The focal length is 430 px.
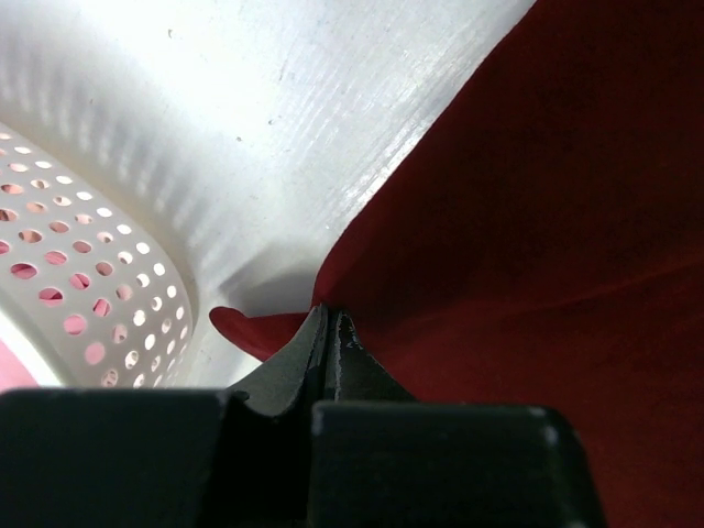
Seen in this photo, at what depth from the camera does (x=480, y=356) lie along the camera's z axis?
6.67 inches

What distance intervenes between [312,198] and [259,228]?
3.0 centimetres

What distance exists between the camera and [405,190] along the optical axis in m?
0.145

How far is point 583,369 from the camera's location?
158 mm

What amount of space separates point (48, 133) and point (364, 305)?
168 mm

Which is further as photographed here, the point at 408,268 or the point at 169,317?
the point at 169,317

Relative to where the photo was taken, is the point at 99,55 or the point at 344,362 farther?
the point at 99,55

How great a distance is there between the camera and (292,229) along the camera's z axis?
0.177m

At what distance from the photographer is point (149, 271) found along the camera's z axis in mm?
180

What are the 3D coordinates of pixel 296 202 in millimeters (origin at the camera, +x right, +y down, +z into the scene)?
(-21, -25, 171)

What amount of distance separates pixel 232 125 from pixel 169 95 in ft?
0.096

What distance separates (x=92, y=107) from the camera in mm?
183

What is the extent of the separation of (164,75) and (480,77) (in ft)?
0.389

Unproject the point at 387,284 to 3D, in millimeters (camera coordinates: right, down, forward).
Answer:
(14, 6, 157)

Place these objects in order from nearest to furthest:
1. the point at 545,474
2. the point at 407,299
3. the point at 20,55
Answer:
the point at 545,474 → the point at 407,299 → the point at 20,55

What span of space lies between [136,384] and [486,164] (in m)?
0.151

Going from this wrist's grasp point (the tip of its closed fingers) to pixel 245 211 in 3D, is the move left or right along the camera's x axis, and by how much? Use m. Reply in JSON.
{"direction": "left", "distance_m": 0.038}

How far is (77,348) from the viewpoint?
0.136 metres

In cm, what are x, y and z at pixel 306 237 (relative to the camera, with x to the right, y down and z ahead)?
(-1.8, -1.2, 17.6)

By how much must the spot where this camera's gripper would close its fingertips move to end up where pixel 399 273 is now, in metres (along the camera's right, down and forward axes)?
(0.024, -0.015, 0.006)

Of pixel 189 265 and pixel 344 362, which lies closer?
pixel 344 362

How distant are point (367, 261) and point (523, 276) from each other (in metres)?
0.053

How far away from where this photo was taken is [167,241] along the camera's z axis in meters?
0.203

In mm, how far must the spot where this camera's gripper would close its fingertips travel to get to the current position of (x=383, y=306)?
22

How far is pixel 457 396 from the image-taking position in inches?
7.11

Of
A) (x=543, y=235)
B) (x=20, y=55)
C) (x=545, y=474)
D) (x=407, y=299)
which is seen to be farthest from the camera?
(x=20, y=55)

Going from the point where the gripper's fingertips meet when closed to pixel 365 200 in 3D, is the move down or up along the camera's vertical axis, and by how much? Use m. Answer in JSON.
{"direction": "up", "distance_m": 0.042}
